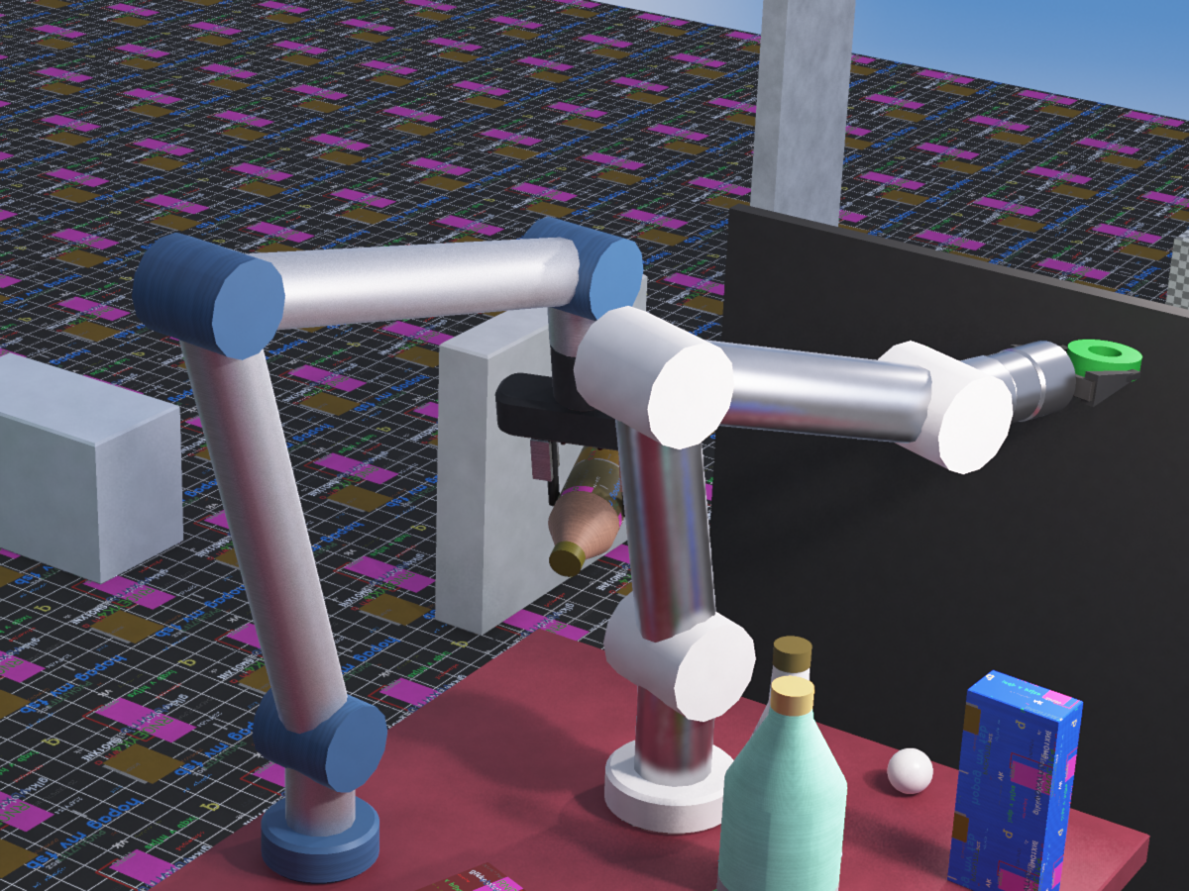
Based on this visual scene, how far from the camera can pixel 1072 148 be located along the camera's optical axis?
21.275 feet

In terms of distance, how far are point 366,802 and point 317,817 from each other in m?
0.069

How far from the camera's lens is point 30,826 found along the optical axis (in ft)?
11.696

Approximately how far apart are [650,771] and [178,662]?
1809 millimetres

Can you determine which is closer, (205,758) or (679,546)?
(679,546)

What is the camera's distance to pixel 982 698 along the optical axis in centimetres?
216.9

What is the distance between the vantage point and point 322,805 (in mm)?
2198

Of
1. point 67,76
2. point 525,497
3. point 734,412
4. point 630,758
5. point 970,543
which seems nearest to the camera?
point 734,412

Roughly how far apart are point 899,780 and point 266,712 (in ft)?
1.846

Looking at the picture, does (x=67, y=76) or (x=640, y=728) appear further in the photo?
(x=67, y=76)

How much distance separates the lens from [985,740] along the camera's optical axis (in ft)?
7.153

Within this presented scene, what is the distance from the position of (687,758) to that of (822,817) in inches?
15.72

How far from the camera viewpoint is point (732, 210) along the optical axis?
9.098ft

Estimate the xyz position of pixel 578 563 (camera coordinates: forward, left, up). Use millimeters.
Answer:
(2369, 14, -104)

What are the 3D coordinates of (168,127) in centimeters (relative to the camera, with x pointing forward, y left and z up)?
(637.5, 100.5, 75.2)

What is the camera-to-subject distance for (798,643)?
213.1 cm

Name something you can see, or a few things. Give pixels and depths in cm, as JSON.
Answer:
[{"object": "bottle", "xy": [586, 511], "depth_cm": 238.9}]

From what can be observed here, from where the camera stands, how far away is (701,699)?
225.4 centimetres
